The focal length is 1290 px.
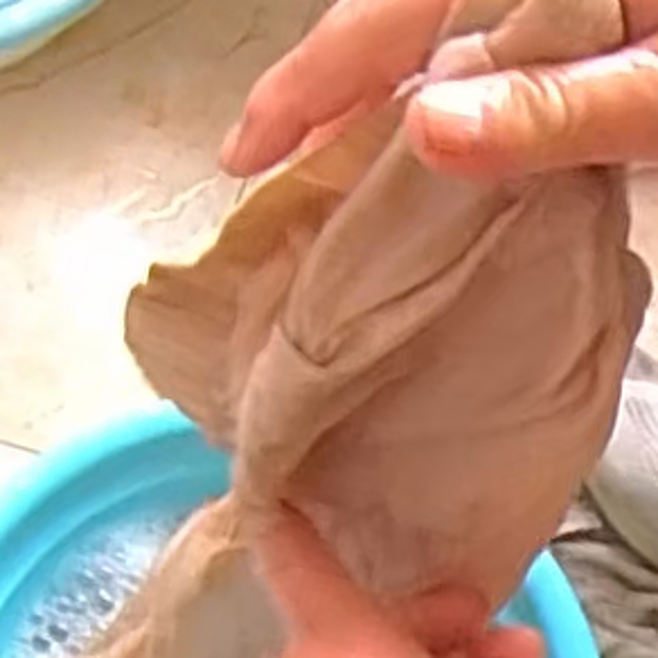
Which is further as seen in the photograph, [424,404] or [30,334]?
[30,334]

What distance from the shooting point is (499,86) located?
0.252 meters

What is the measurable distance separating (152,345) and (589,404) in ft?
0.534

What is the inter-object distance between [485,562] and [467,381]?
0.075 meters

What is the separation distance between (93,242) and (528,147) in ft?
1.823

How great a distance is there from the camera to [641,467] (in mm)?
680

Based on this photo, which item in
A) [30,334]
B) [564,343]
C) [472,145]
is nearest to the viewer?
[472,145]

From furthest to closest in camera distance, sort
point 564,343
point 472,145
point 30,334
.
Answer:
point 30,334 > point 564,343 > point 472,145

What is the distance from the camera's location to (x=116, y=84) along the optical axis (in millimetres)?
843

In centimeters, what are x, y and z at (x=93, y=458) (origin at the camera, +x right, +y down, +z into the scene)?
(-10.7, 5.9, 58.7)

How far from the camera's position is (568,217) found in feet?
0.906

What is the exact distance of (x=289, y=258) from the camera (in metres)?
0.372

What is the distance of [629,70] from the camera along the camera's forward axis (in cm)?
24.8

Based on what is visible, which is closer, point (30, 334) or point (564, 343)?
point (564, 343)

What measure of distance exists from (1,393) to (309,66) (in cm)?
49.7

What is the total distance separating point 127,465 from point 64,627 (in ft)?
0.274

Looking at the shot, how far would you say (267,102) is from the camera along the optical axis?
285 millimetres

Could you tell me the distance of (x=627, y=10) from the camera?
0.828 feet

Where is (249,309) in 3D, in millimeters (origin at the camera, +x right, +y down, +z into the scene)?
(-24, -6, 383)

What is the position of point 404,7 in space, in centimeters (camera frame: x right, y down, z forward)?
(1.6, -6.6, 26.6)

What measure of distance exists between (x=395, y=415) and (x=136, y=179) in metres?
0.504

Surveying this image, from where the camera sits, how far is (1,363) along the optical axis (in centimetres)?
74.1

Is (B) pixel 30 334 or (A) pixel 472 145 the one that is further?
(B) pixel 30 334
